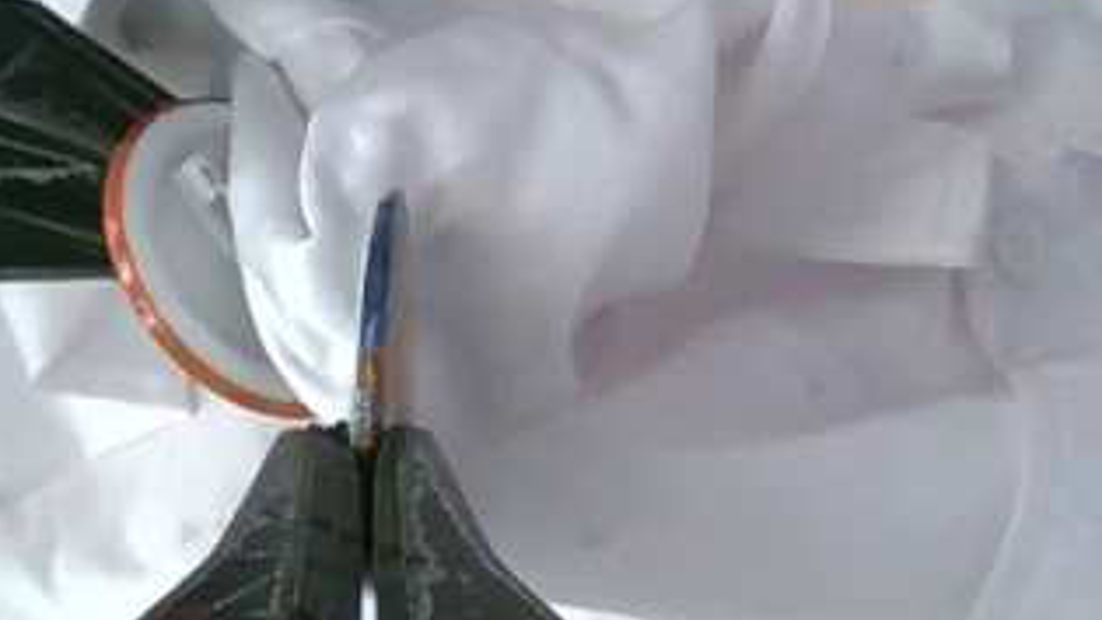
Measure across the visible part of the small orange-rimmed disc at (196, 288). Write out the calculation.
Physical size ≈ 3.5 cm
Edges: (151, 115), (225, 396)
Size in pixels = √((225 - 151)² + (396 - 115)²) = 291 px
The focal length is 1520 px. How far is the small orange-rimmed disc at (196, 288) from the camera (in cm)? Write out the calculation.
Depth = focal length · physical size / size in pixels = 1520 · 3.5 / 291 = 18.3 cm
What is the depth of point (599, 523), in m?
0.201
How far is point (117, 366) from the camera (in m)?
0.384
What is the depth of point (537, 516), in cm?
19.5
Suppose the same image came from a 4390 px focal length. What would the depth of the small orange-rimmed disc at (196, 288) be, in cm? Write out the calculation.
Depth = focal length · physical size / size in pixels = 4390 · 3.5 / 291 = 52.8 cm
